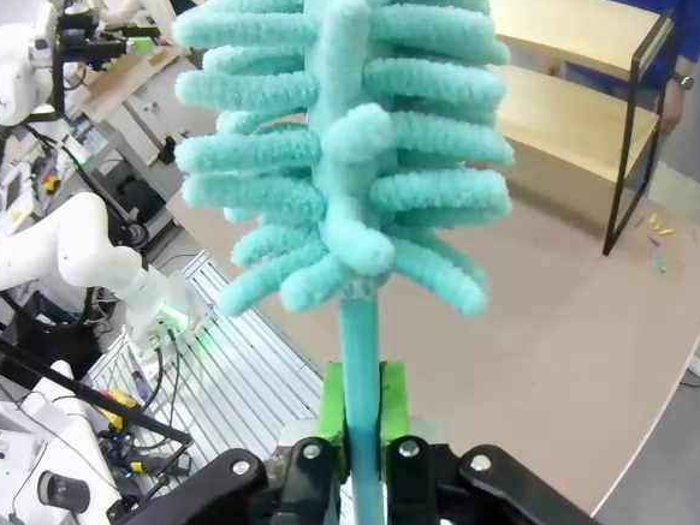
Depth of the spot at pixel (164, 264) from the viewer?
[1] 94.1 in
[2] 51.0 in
1

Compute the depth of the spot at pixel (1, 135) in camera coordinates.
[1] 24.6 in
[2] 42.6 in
1

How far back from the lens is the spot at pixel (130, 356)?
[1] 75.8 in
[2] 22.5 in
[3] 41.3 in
3

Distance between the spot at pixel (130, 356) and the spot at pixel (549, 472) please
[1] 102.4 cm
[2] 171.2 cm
1

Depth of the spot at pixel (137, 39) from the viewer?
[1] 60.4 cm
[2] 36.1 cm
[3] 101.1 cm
1

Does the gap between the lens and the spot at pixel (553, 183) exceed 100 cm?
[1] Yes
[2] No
2

